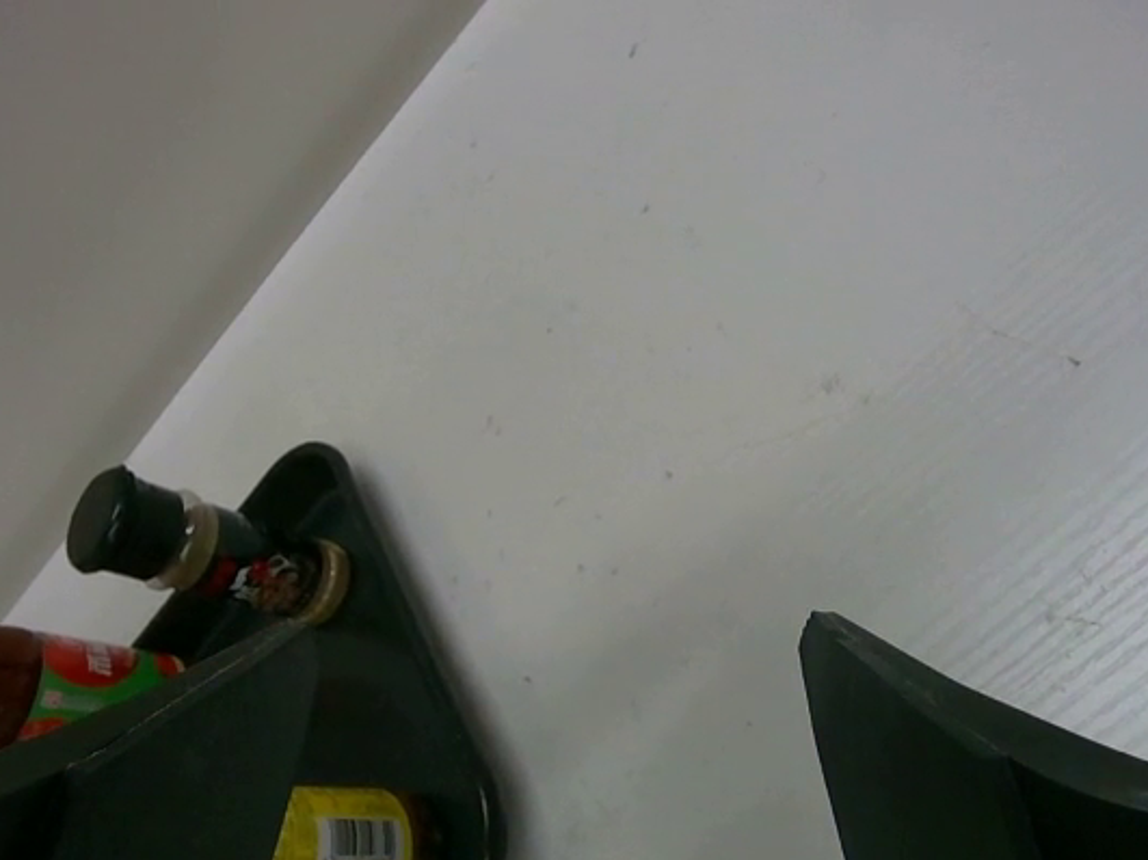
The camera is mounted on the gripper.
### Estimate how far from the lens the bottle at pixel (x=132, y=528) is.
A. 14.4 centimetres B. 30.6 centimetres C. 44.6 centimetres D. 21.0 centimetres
B. 30.6 centimetres

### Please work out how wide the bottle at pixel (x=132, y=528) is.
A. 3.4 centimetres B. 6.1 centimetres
A. 3.4 centimetres

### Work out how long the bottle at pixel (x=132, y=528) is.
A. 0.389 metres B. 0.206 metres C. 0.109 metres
C. 0.109 metres

